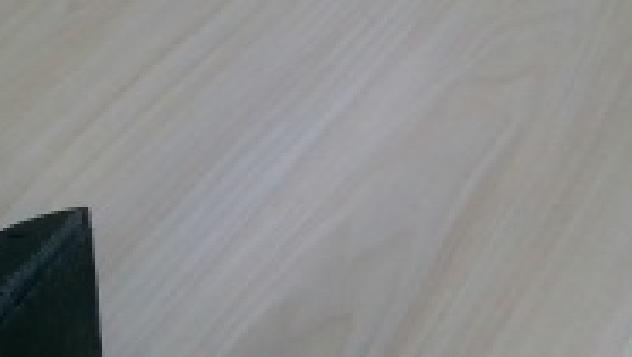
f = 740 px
**Question:** Please tell me the depth of the spot at pixel x=158, y=103 as seen from the camera. [meters] Digits only.
**Answer:** 0.314

**Question:** How far away does the spot at pixel x=225, y=324 sit from the point where this was shot (meters)? Digits only.
**Answer:** 0.268

**Question:** depth from camera for the spot at pixel x=460, y=134
[meters] Digits only.
**Answer:** 0.310

**Question:** what is distance of the spot at pixel x=395, y=205 to the camera
[meters] Digits only.
**Answer:** 0.292

**Question:** Let me know whether the spot at pixel x=76, y=90 is farther from the camera than 0.57 m. (Y/N)
**Answer:** N

**Question:** Please report the distance between the lens and the spot at pixel x=511, y=311. [meters] Digits only.
**Answer:** 0.273

**Question:** What's the camera's distance to the spot at pixel x=52, y=137 (meters)? Digits only.
**Answer:** 0.305

